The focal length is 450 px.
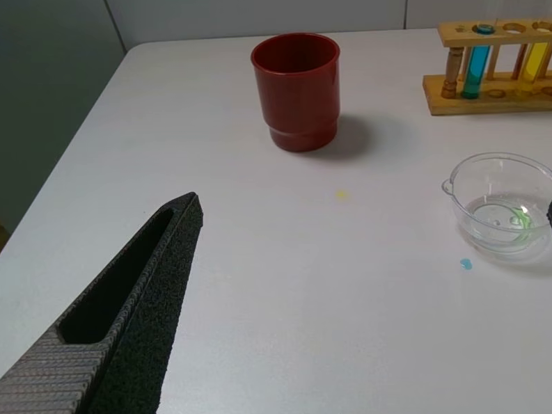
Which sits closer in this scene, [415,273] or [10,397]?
[10,397]

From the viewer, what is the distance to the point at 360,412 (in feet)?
0.876

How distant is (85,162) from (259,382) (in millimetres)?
308

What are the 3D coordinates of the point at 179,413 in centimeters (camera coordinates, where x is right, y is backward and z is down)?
(-5.9, -28.7, 13.0)

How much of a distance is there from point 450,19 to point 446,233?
40.0 cm

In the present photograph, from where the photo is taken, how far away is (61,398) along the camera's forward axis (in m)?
0.071

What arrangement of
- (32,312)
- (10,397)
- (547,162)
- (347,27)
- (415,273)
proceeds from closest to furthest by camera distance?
(10,397) → (415,273) → (32,312) → (547,162) → (347,27)

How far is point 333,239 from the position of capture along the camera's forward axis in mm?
367

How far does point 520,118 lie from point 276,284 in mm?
318

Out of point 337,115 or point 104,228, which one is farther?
point 337,115

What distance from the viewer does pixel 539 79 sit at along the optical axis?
47.3 cm

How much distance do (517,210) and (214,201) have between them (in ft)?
0.874

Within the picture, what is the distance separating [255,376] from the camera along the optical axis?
0.295 meters

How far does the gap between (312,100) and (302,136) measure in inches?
1.67

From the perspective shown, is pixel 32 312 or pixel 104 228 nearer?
pixel 32 312

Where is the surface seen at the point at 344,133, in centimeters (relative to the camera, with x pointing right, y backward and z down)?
(7.3, -46.5, -7.6)

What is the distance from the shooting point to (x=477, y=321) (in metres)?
0.295

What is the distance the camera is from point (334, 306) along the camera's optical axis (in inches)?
12.72

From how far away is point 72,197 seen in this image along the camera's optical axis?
1.474ft

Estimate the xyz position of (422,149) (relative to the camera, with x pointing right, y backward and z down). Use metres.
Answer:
(0.146, -0.433, -0.058)

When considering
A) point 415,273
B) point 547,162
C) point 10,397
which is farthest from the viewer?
point 547,162

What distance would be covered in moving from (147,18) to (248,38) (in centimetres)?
14.5

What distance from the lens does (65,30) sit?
27.26 inches
